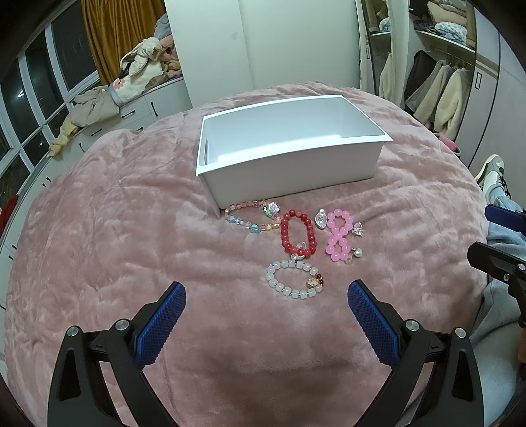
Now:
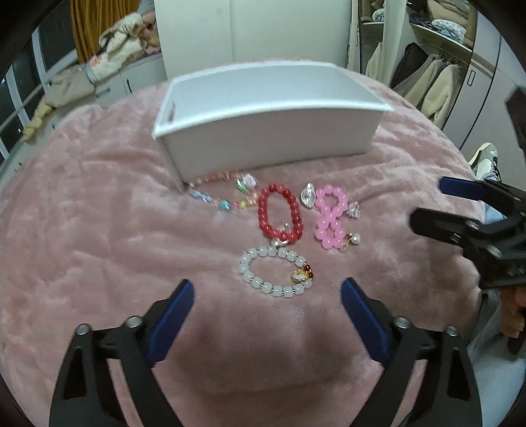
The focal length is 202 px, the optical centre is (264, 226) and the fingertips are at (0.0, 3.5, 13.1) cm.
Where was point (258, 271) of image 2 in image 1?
[280, 279]
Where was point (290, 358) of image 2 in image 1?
[304, 346]
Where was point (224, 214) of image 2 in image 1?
[254, 235]
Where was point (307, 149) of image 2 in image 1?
[320, 180]
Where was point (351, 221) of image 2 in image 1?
[356, 238]
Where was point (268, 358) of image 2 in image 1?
[287, 345]
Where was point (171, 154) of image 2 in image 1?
[210, 187]
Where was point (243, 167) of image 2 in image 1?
[269, 196]
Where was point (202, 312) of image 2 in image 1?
[237, 310]
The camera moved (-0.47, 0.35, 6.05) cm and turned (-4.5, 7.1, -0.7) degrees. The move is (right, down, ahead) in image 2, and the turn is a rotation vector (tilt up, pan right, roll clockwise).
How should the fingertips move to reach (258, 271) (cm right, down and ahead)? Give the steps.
Same point in image 1: (280, 279)
Lens distortion: small
With the camera's turn undone = (280, 279) rotated by (4.5, -7.1, 0.7) degrees = (254, 262)
Disparity in y = 262 - 271 = -9 px, too small to triangulate
Depth by eye ≈ 19.0 cm
Right of the camera = (x - centre x) × depth / focal length = (258 - 264) × 19.0 / 202 = -0.6 cm
Down from the camera = (y - centre y) × depth / focal length = (271 - 226) × 19.0 / 202 = 4.2 cm
From the fingertips = (right, down, depth) - fingertips = (-0.6, 4.2, 19.0) - (0.0, 3.5, 13.1) = (-0.6, 0.7, 5.9) cm
Between the fingers? no
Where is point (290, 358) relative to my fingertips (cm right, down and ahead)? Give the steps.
Same point in image 1: (304, 346)
Lens distortion: noticeable, but triangulation still works here
With the camera's turn undone = (304, 346) rotated by (4.5, -7.1, 0.7) degrees = (276, 324)
Disparity in y = 324 - 358 = -34 px
Pixels from centre = 324 - 226 = 98 px
Depth = (focal length × move down - pixels from centre × move ahead) / disparity = (202 × 0.35 - 98 × 6.05) / (-34) = (70.7 - 592.9) / (-34) = -522.2 / (-34) = 15.4 cm
Right of the camera ≈ 2.3 cm
Down from the camera ≈ 11.9 cm
From the fingertips = (right, down, depth) - fingertips = (2.3, 11.9, 15.4) - (0.0, 3.5, 13.1) = (2.3, 8.4, 2.3) cm
Between the fingers? no
